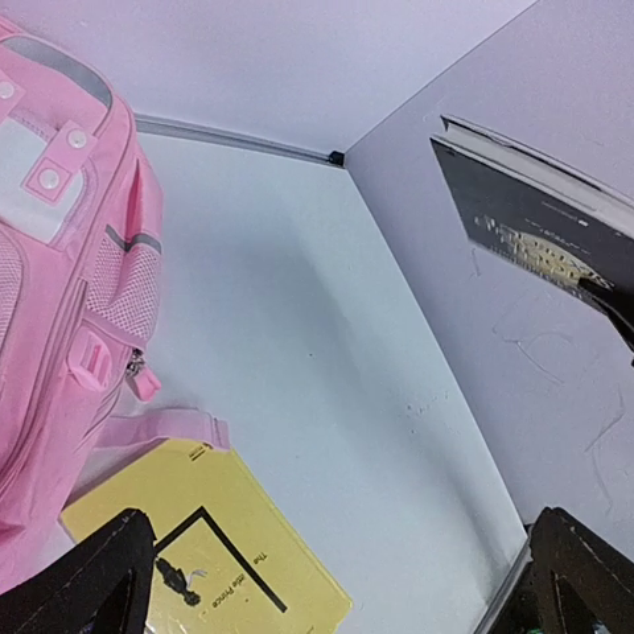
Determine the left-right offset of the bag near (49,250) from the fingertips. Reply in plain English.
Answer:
Approximately 0.175 meters left.
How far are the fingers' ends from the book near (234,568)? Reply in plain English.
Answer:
I estimate 0.257 meters.
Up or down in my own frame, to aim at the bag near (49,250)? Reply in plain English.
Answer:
I'd say up.
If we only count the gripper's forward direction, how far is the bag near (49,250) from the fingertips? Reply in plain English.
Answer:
0.152 meters ahead.
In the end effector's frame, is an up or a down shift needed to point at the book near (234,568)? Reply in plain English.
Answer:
Go down.
